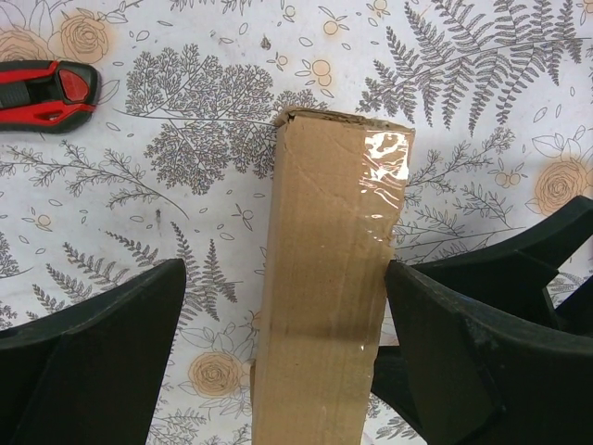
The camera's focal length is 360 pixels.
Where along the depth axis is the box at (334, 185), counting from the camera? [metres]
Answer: 0.149 m
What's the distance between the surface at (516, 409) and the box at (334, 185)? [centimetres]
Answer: 10.0 cm
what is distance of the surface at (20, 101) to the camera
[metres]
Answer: 0.198 m
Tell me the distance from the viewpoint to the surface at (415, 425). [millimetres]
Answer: 158 mm
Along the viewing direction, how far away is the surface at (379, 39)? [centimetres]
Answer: 22.6 cm
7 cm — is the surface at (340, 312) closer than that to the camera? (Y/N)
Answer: N
